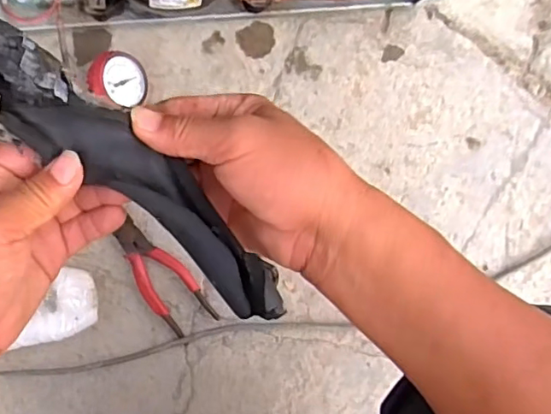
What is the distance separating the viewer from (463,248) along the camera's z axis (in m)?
0.726

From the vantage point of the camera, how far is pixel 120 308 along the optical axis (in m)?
0.620

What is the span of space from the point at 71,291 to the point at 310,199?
38.1 centimetres

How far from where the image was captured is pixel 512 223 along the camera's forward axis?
0.745 meters

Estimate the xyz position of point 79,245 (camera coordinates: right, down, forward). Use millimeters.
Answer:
(-128, 25, 339)

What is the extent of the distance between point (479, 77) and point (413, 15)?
110mm

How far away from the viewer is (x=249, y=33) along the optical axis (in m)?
0.681

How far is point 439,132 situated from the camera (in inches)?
28.66

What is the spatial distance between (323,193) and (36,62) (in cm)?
15.9

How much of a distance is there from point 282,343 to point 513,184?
346 mm

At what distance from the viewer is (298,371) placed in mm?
665

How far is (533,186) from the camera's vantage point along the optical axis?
0.753 m

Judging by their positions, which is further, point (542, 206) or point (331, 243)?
point (542, 206)

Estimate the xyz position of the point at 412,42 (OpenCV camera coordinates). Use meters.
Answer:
(0.154, -0.190, 0.730)

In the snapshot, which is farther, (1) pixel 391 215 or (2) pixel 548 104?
(2) pixel 548 104

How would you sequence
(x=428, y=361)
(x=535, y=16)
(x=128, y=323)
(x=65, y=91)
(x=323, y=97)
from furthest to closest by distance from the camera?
(x=535, y=16)
(x=323, y=97)
(x=128, y=323)
(x=428, y=361)
(x=65, y=91)

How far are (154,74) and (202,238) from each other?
394mm

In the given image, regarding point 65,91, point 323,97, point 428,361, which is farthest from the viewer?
point 323,97

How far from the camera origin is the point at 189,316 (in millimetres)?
641

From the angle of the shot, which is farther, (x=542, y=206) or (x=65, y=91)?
(x=542, y=206)

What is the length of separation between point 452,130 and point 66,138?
1.774 ft

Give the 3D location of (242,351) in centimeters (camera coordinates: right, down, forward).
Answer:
(-4.2, 17.6, 64.7)

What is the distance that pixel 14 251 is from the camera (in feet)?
0.861
